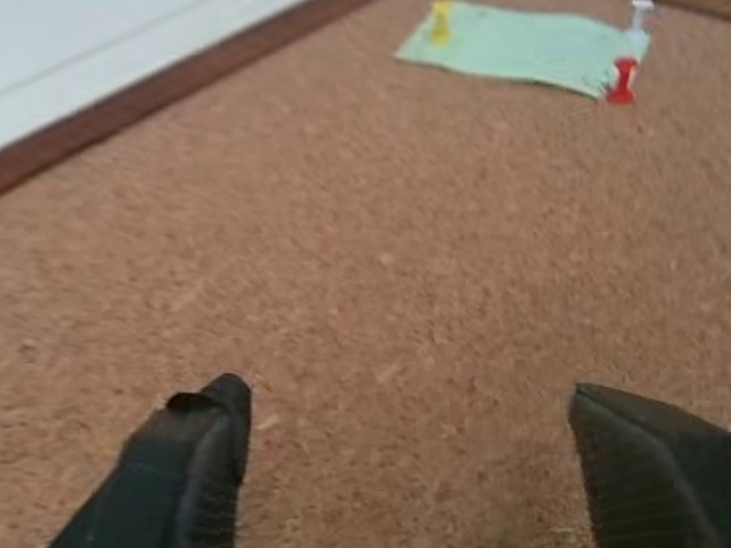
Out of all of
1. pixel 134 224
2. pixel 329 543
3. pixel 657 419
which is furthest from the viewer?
pixel 134 224

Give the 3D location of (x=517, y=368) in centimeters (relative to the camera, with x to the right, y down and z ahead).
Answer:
(3.0, 1.9, 15.2)

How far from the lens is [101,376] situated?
0.152 metres

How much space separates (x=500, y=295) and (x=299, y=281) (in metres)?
0.044

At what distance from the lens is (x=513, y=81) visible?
0.804 feet

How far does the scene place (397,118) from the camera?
0.748 feet

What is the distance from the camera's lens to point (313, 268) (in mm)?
176

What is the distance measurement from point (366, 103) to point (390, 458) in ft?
0.427

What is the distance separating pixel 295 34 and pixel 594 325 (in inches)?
6.35

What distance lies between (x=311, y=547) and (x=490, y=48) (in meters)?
0.190

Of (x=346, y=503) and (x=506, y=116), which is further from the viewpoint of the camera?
(x=506, y=116)

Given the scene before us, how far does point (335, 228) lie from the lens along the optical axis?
0.615 feet

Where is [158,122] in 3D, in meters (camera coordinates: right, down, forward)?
(-0.060, -0.044, 0.229)

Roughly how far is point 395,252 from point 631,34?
0.141 metres

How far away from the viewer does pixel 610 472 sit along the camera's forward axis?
101mm

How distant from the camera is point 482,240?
0.602 feet

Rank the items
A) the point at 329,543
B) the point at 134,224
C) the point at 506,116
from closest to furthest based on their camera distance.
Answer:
the point at 329,543
the point at 134,224
the point at 506,116

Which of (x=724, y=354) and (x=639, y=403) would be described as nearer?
(x=639, y=403)

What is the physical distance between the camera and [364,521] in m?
0.126

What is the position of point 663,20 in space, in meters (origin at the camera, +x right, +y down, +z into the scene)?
(0.103, -0.088, 0.280)

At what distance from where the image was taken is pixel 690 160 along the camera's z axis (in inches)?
8.24

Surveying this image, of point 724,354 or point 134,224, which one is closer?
point 724,354

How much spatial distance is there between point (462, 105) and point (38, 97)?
14.8 centimetres
